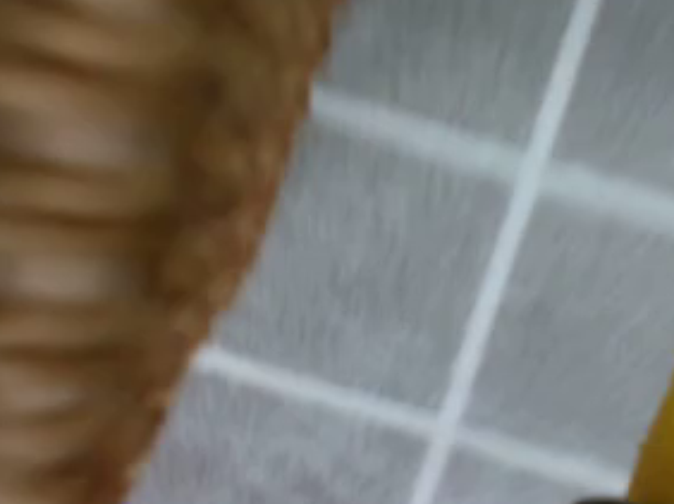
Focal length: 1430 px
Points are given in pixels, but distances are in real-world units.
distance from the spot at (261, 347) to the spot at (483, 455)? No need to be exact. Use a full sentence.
distance from the spot at (261, 347) to the spot at (483, 455) is roughly 4 cm
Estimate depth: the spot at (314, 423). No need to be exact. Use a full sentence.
The camera's distance to the spot at (314, 423) comes out to 22 cm.
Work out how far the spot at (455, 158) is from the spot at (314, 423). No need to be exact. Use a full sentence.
The spot at (455, 158) and the spot at (314, 423) are 5 cm apart.
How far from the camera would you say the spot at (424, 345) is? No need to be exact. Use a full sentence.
Along the camera's viewing axis, the spot at (424, 345) is 22 cm out.
